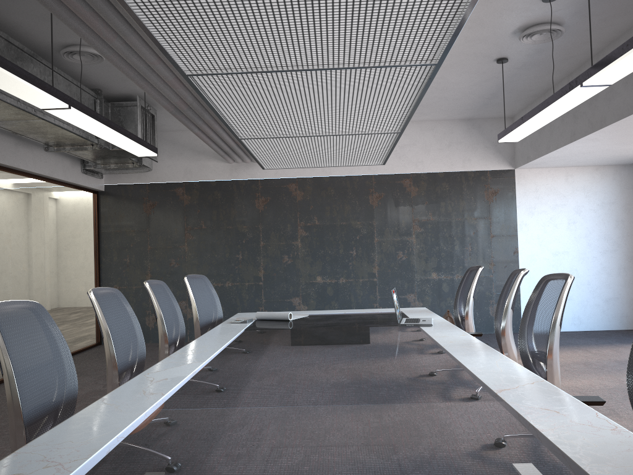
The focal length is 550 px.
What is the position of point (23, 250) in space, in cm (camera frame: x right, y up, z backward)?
(-355, -15, -664)

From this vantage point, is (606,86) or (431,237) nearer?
(606,86)

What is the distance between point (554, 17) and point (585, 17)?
0.94 feet

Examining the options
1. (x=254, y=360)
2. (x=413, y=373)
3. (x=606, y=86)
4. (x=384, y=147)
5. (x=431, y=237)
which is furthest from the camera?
(x=431, y=237)

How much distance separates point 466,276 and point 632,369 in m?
2.87

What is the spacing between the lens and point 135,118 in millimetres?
6716

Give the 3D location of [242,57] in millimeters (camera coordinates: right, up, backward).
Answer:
(-366, 894, -2719)

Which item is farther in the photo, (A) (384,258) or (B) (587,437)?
(A) (384,258)

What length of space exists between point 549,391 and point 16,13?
4.72 metres

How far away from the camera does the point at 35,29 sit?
4.76 meters

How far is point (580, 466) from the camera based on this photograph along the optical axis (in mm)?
1434

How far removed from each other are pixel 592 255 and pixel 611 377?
350cm

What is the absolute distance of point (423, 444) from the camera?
1.65 metres

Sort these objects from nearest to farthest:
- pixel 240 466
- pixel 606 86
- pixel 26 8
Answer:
pixel 240 466 → pixel 606 86 → pixel 26 8

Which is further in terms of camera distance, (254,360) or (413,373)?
(254,360)

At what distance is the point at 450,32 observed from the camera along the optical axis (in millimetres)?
2636

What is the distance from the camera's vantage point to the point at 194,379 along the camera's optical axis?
263 centimetres

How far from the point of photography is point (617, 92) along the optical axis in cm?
544

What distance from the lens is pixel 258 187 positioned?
342 inches

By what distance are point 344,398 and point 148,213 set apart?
283 inches

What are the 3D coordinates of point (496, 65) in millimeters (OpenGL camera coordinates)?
(2008, 1911, -6107)

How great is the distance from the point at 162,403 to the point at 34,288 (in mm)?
5497

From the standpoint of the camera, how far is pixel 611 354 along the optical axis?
6.61 meters
